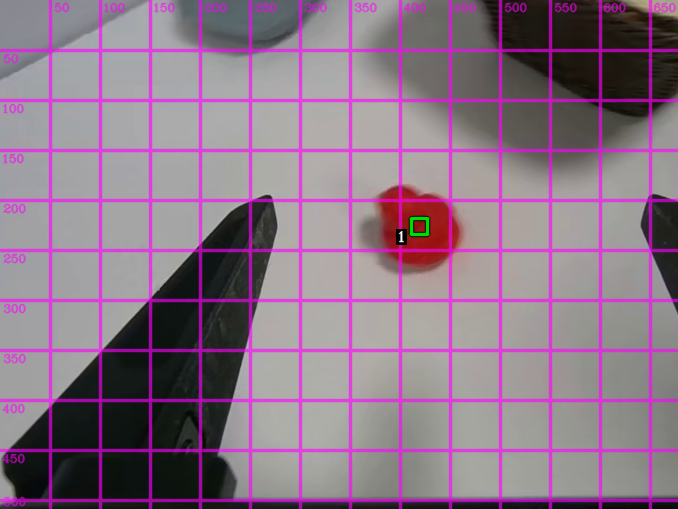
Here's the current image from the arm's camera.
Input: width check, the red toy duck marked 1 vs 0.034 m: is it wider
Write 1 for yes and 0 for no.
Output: 1
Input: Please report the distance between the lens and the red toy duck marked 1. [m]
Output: 0.299
